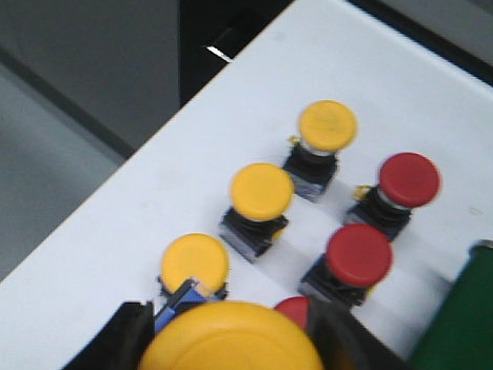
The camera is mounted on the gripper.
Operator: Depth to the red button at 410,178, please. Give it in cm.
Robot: 31.2 centimeters.
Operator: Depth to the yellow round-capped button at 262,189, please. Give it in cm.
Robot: 30.4 centimeters.
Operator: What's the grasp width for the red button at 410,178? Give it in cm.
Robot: 3.6 centimeters.
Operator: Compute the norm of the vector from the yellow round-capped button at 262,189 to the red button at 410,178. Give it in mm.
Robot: 90 millimeters.
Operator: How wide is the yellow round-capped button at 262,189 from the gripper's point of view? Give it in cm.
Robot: 3.7 centimeters.
